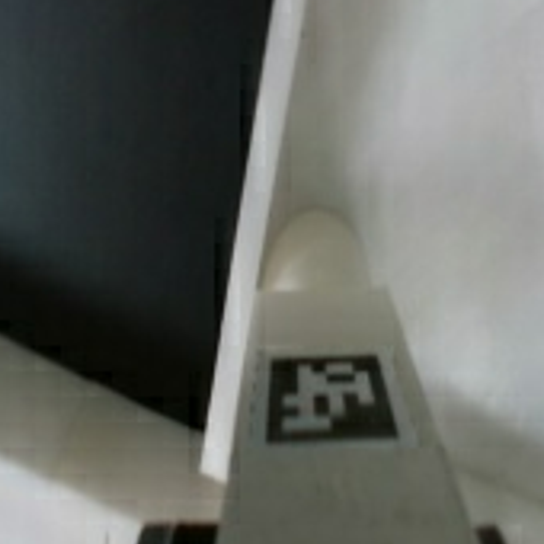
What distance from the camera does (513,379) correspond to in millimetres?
151

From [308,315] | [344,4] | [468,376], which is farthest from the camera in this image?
[468,376]

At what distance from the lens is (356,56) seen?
134 mm

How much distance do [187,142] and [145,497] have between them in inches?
2.29

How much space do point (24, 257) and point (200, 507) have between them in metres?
0.07

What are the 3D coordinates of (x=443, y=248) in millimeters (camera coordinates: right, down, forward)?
(49, -4, 144)

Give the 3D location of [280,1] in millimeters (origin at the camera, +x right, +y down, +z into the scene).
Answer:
(2, -32, 106)

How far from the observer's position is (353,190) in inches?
5.58

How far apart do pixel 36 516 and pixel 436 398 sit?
4.59 inches

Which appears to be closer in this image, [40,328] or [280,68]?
[280,68]

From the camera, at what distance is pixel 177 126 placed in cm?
14.4

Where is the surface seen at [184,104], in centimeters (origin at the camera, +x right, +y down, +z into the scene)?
(-2.4, -2.6, 14.3)

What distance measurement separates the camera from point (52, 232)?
154 mm

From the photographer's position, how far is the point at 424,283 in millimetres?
146

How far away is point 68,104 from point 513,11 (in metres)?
0.12

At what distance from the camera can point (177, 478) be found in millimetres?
153

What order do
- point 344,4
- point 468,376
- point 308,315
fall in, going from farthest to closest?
point 468,376 → point 344,4 → point 308,315

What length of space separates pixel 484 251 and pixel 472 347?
1.8 cm

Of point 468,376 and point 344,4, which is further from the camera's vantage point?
point 468,376

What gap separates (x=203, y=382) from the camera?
0.16 meters

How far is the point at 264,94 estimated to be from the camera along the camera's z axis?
0.11 m

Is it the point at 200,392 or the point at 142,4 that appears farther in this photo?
the point at 200,392

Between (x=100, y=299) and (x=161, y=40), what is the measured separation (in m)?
0.05
